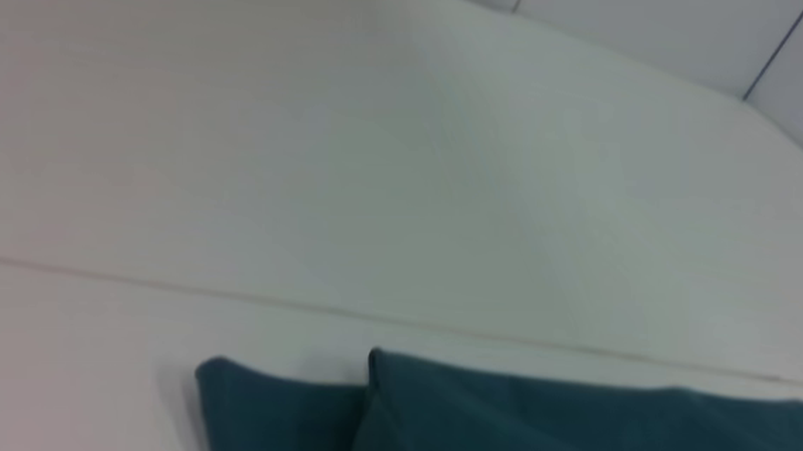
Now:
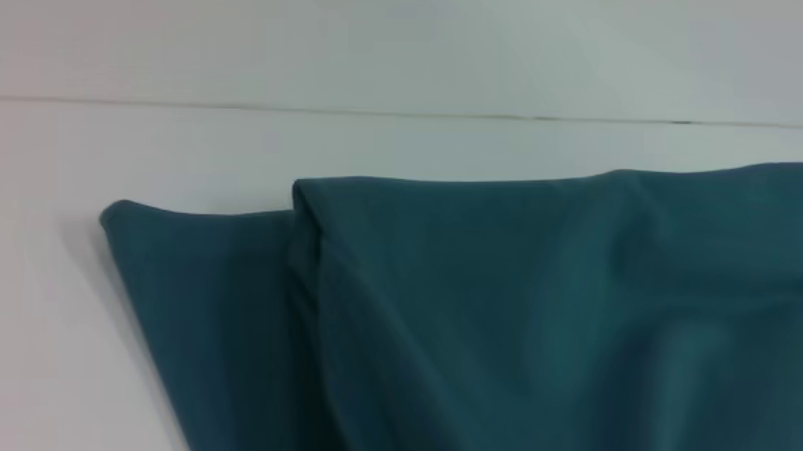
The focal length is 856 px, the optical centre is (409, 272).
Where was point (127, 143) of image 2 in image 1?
[230, 298]
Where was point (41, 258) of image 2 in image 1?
[132, 404]
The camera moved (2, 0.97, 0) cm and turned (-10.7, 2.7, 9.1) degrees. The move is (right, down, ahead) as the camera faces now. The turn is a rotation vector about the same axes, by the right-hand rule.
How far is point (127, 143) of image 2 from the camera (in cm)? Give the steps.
Match in image 1: (230, 298)
Lens distortion: small
With the camera's turn undone = (230, 298) rotated by (10.7, -2.7, -9.1) degrees = (179, 169)
Disparity in x = 179 - 127 = 52 px
Pixels from centre = 179 - 409 = -230 px
Depth = (focal length * move right - pixels from centre * move ahead) / disparity = (856 * 2 - (-230) * 0) / 52 = (1712 - 0) / 52 = 1712 / 52 = 32.9 cm
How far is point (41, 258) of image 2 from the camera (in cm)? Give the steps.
Match in image 1: (132, 404)
Lens distortion: small
With the camera's turn undone = (132, 404) rotated by (10.7, -2.7, -9.1) degrees = (103, 290)
Disparity in x = 103 - 41 = 62 px
Pixels from centre = 103 - 409 = -306 px
Depth = (focal length * move right - pixels from centre * move ahead) / disparity = (856 * 2 - (-306) * 0) / 62 = (1712 - 0) / 62 = 1712 / 62 = 27.6 cm
